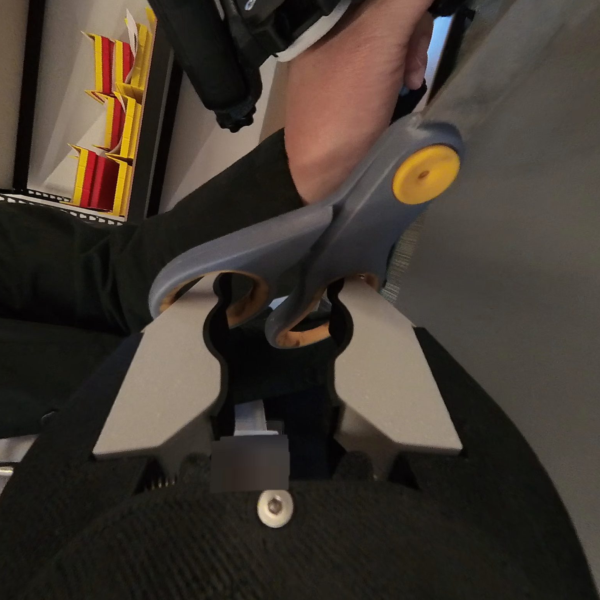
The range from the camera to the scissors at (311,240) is 99mm.
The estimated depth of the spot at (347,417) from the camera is 71mm.
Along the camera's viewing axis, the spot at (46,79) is 1356mm out.
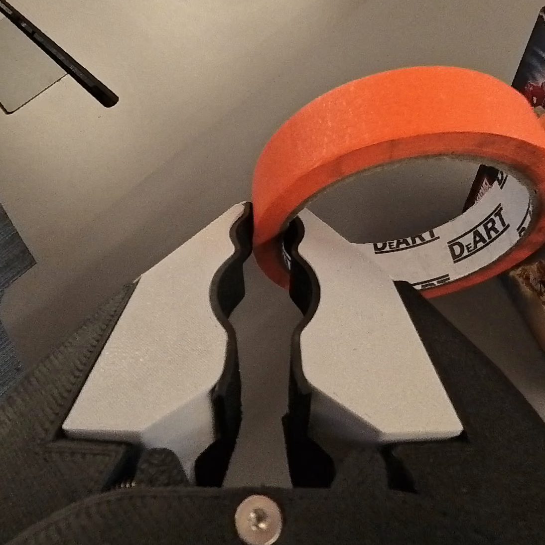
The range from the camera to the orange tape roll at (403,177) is 292mm.
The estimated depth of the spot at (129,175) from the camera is 407mm.
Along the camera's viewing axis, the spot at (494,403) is 70mm out.
